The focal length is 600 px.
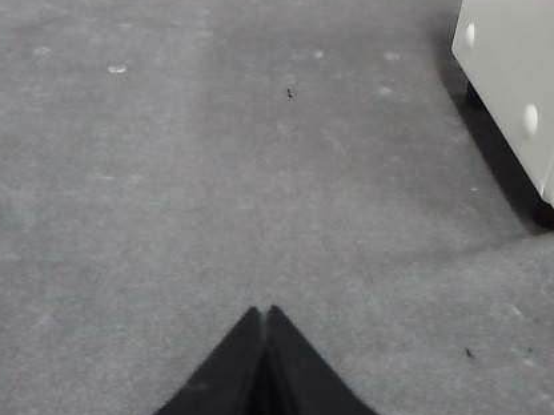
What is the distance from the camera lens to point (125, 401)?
242 millimetres

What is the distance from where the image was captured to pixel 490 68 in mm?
389

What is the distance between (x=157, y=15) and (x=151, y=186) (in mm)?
298

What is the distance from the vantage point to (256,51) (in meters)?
0.531

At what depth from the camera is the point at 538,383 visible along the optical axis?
26.0 centimetres

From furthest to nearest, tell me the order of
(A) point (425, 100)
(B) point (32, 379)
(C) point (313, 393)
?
(A) point (425, 100) > (B) point (32, 379) > (C) point (313, 393)

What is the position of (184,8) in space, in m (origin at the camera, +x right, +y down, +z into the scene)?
(-0.096, -0.206, 0.615)

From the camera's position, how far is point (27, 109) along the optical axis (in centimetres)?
42.6

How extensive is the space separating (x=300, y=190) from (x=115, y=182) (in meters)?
0.111

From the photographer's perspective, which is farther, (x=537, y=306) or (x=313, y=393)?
(x=537, y=306)

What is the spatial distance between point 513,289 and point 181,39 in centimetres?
37.2

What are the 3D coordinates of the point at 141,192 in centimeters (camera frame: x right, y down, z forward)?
(-7.9, -0.9, 35.4)

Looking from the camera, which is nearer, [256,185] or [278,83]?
[256,185]

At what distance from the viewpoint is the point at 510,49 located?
358mm

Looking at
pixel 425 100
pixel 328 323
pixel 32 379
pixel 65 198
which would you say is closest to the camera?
pixel 32 379

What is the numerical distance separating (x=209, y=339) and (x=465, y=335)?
0.115 meters

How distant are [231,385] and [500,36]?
13.60 inches

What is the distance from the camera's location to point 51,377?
9.80 inches

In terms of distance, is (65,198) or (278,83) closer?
(65,198)

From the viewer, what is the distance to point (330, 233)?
1.088 ft

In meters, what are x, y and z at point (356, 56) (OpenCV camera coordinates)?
(0.070, -0.135, 0.533)

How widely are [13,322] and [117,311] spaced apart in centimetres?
4.5

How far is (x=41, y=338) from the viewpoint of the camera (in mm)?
265
